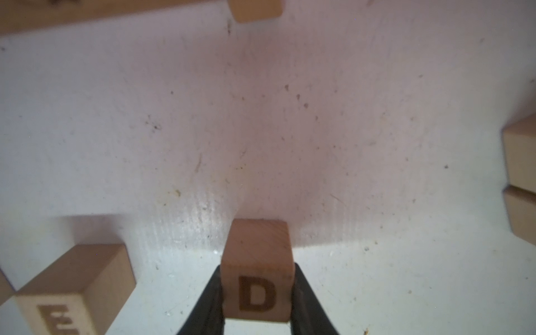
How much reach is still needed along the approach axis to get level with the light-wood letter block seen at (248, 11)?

2.4 cm

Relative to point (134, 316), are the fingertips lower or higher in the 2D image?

higher

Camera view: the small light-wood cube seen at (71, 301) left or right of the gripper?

left

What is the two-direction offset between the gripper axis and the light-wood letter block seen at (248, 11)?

left by 0.5 cm; up by 10.5 cm

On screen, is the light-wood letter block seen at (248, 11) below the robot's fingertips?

no

